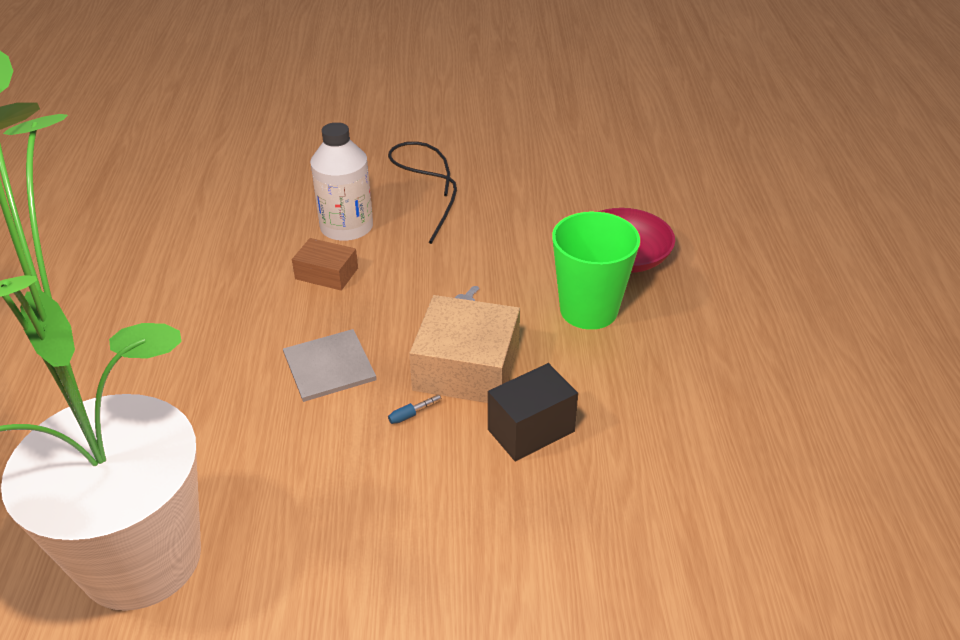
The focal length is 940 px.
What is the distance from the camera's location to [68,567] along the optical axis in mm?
688

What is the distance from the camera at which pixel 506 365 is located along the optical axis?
896mm

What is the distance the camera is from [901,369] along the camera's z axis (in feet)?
3.082

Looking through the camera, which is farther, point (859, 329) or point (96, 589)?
point (859, 329)

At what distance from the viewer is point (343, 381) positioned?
921 millimetres

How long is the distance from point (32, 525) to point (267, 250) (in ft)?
1.618

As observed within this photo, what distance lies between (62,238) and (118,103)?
0.322 m

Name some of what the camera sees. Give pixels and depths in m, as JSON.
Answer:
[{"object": "block", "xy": [532, 411], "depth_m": 0.828}, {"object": "tile", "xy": [329, 365], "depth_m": 0.938}]

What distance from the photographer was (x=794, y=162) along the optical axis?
1224 millimetres

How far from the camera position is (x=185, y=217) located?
1.137 metres

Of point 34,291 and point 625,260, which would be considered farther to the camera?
point 625,260

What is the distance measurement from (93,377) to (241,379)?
14.8 centimetres

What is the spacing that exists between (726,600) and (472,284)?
44.3cm

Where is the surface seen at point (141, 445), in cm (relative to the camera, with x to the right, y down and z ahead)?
(-25.4, 9.4, 70.7)

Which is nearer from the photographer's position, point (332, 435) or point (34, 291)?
point (34, 291)

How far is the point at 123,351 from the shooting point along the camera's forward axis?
64.6cm

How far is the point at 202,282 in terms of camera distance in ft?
3.428

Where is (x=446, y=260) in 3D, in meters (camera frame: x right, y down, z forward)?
(-0.038, -0.068, 1.073)
